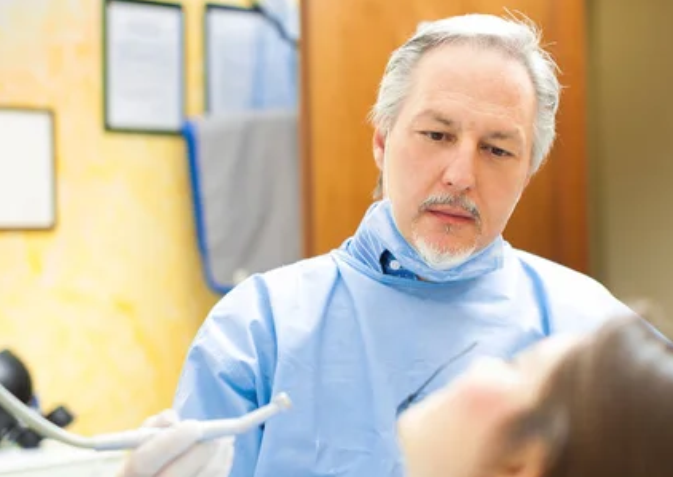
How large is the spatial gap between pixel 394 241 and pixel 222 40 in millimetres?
2033

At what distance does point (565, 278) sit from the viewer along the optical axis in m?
1.71

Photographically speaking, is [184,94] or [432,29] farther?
[184,94]

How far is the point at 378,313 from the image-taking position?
1598mm

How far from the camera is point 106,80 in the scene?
3.28 metres

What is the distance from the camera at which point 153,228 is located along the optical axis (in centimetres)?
338

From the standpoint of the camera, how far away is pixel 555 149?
9.43ft

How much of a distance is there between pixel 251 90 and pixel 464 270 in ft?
6.70

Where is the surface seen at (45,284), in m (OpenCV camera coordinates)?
(-0.87, 0.14, 3.18)

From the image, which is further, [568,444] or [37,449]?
[37,449]

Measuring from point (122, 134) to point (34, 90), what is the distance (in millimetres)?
301

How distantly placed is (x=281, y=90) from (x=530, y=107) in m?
2.03

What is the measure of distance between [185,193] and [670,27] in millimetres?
1604

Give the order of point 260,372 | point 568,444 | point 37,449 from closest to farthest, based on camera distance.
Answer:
1. point 568,444
2. point 260,372
3. point 37,449

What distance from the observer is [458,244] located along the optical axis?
1605mm

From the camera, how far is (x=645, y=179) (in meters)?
3.37

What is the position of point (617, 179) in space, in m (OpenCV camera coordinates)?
(0.91, -0.19, 3.46)

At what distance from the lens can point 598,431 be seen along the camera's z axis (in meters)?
0.81

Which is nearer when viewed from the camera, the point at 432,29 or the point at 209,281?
the point at 432,29

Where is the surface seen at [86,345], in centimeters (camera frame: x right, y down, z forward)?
(-77, 33, 325)

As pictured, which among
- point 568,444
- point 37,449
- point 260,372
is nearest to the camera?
point 568,444

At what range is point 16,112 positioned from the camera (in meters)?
3.13

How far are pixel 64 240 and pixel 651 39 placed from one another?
1920 mm
